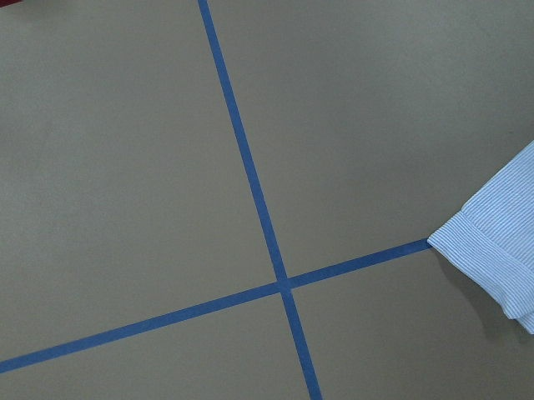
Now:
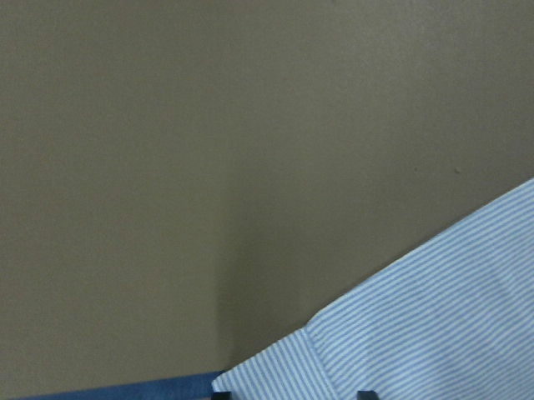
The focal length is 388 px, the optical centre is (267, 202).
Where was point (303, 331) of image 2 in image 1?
[460, 212]
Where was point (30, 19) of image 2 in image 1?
[317, 119]
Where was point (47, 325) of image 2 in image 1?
[354, 228]
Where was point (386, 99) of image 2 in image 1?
[464, 110]
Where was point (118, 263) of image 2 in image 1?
[374, 199]
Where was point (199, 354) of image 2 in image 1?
[418, 230]
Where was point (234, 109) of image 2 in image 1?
[401, 130]
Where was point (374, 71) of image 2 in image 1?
[454, 100]
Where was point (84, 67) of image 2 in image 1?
[340, 130]
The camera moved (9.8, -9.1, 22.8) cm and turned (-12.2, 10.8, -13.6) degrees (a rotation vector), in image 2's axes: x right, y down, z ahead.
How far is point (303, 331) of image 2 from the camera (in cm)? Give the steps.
In image 1: (460, 212)
Lens distortion: small
Corrected for the turn = (460, 212) rotated by (12.2, -10.8, 13.6) degrees = (379, 166)
Shift in y = 166 - 331 = -165 px
Pixels from centre = 166 - 202 = -36 px
Depth = (focal length · move down - pixels from centre · move ahead) / shift = (388 · (-9.1) - (-36) · 22.8) / (-165) = (-3530.8 - (-820.8)) / (-165) = -2710 / (-165) = 16.4 cm
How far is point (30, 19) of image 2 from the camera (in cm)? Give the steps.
In image 1: (317, 119)
Lens distortion: small
Corrected for the turn = (317, 119) rotated by (12.2, -10.8, 13.6) degrees = (274, 36)
Shift in x = 274 - 30 = 244 px
Pixels from centre = 274 - 267 = 7 px
Depth = (focal length · move right - pixels from centre · move ahead) / shift = (388 · 9.8 - 7 · 22.8) / 244 = (3802.4 - 159.6) / 244 = 3642.8 / 244 = 14.9 cm
